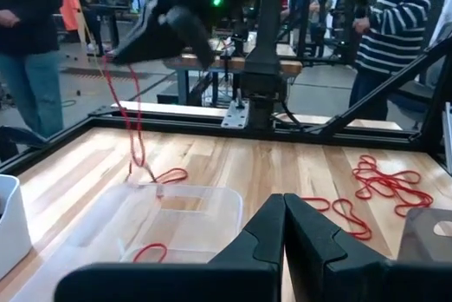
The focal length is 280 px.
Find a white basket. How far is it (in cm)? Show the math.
Position in the image: (7, 241)
Edges: (6, 175), (6, 273)
Span in the image = 273 − 175 = 98 px
True span ≈ 9.8 cm
Depth = focal length × true span / span in the image = 280 × 9.8 / 98 = 28.0 cm
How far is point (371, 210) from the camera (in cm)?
40.9
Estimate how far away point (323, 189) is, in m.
0.451
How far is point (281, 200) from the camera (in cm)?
9.7
